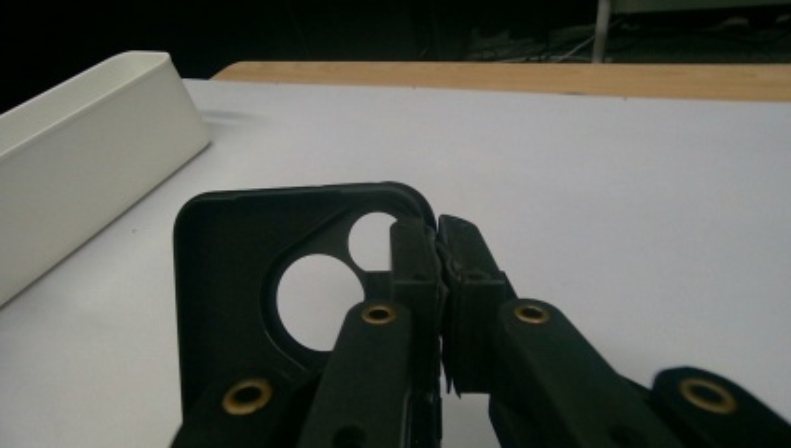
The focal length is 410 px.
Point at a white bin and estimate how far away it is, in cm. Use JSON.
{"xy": [84, 148], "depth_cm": 33.4}
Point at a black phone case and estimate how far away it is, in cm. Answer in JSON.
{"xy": [252, 280], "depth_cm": 12.4}
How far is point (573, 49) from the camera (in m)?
1.808
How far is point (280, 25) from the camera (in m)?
1.392
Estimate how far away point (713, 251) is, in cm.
22.2
